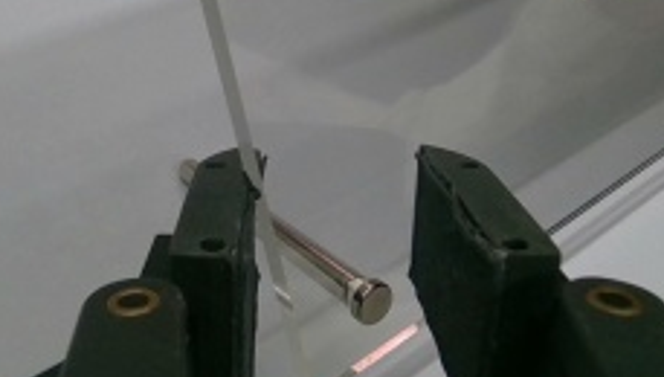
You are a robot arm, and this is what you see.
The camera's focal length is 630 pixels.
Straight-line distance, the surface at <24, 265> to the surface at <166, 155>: 0.043 meters.
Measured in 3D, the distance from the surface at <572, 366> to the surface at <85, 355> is 0.050 meters.
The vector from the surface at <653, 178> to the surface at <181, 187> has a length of 0.143 meters.
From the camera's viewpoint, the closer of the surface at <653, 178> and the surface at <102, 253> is the surface at <102, 253>.
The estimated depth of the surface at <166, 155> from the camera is 0.156 meters.
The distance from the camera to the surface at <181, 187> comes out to 0.153 meters.
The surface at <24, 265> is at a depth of 0.132 meters.
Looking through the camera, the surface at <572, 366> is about 0.068 meters away.
